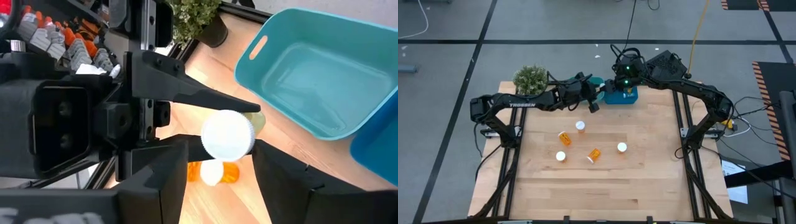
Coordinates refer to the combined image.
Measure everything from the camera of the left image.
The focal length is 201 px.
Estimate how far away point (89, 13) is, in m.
3.56
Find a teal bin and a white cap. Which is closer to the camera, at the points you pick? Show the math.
Teal bin: at (323, 81), depth ≈ 32.2 cm
White cap: at (227, 134), depth ≈ 9.8 cm
Compare the depths: 9.8 < 32.2
Closer: white cap
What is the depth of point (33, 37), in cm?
210.4
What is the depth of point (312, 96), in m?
0.33
